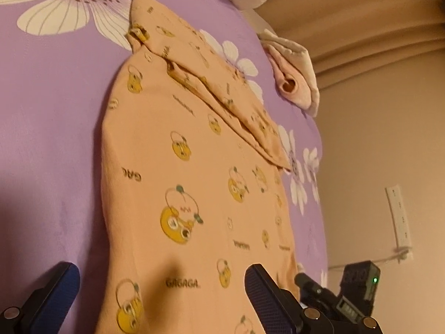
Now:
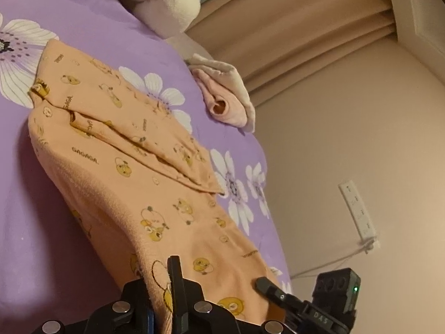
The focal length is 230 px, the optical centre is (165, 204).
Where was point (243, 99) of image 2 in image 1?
[310, 82]
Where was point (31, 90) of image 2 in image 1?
[130, 34]
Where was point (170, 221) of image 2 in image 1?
[250, 186]
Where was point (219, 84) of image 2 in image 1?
[289, 63]
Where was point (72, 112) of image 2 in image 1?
[170, 61]
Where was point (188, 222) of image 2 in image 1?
[262, 190]
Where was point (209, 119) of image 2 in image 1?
[278, 95]
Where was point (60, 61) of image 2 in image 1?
[152, 12]
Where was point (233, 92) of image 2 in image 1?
[302, 74]
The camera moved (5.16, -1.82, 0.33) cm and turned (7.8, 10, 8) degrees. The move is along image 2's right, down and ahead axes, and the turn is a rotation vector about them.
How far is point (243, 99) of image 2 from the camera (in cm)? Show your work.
In image 1: (310, 82)
Lens distortion: too large to triangulate
Depth ≈ 66.7 cm
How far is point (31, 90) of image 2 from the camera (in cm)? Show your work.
In image 1: (130, 34)
Lens distortion: too large to triangulate
Depth ≈ 19.5 cm
